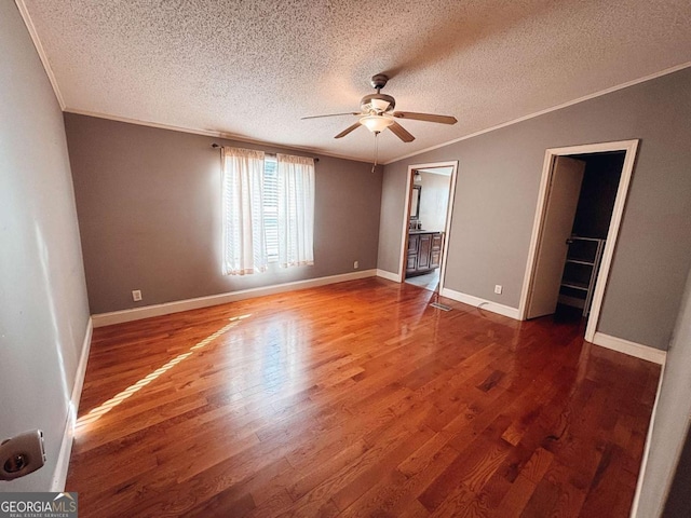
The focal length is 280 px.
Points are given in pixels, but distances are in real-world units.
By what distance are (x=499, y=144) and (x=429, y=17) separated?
2414mm

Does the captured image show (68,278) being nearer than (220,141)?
Yes

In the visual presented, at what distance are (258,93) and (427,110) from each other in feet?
5.47

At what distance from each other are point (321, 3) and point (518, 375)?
2.93 metres

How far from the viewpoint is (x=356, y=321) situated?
3.28m

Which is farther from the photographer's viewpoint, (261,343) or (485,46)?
(261,343)

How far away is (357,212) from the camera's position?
16.1 ft

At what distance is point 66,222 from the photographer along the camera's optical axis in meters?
2.09

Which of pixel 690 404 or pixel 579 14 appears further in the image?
pixel 579 14

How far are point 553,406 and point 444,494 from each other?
1170 mm

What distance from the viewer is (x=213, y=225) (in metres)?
3.42

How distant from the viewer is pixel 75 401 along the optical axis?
171 centimetres

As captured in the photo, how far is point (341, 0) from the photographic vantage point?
57.3 inches

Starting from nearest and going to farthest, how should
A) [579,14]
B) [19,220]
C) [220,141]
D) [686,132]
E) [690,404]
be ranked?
[690,404] < [19,220] < [579,14] < [686,132] < [220,141]

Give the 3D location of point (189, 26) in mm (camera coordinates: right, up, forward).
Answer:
(-893, 1331, 1583)

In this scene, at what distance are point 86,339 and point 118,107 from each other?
2.08 metres

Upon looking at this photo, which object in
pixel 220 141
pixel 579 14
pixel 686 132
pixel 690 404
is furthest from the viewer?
pixel 220 141

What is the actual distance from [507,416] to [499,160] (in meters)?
3.00

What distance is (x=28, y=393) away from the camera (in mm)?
1043

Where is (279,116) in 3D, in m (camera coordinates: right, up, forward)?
(-0.69, 1.48, 2.86)

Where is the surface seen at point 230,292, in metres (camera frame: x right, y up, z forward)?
(-1.55, -0.46, 3.73)

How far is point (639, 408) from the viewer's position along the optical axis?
1.96 metres

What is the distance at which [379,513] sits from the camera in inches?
48.3
